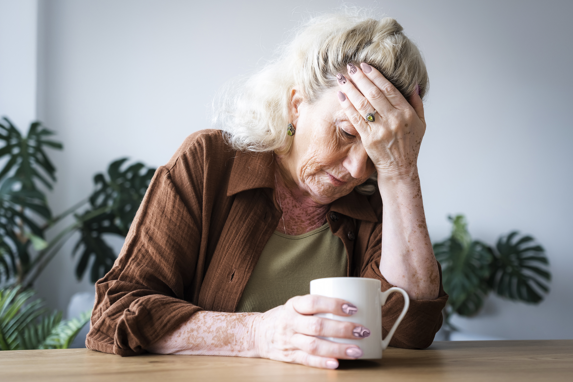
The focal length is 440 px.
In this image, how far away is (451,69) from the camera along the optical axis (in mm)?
3295

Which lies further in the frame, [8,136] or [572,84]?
[572,84]

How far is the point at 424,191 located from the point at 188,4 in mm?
2150

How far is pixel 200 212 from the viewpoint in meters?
0.96

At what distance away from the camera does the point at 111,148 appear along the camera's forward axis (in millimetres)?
3010

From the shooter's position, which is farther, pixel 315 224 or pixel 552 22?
pixel 552 22

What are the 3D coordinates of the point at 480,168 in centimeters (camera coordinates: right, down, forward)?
(140, -16, 321)

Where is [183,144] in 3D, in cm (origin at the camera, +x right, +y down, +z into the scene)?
(-24, -11, 104)

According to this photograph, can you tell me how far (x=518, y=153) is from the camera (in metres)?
3.23

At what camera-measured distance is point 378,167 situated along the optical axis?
989 mm

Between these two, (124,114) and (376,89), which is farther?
(124,114)

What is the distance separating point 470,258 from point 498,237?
45cm

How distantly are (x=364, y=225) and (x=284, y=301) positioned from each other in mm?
302

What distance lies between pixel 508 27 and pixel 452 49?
46 cm

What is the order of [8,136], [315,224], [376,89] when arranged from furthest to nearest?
1. [8,136]
2. [315,224]
3. [376,89]

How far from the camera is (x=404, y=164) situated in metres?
0.97

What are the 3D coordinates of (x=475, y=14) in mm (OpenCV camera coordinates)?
(1421, -1326, 3337)

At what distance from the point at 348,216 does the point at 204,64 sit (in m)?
2.33

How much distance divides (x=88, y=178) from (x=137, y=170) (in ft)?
1.63

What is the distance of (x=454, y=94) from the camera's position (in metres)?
3.28

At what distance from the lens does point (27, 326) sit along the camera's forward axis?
206cm

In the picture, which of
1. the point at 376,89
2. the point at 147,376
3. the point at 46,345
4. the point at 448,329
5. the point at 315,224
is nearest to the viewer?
the point at 147,376

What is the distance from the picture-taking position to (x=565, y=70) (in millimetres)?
3302
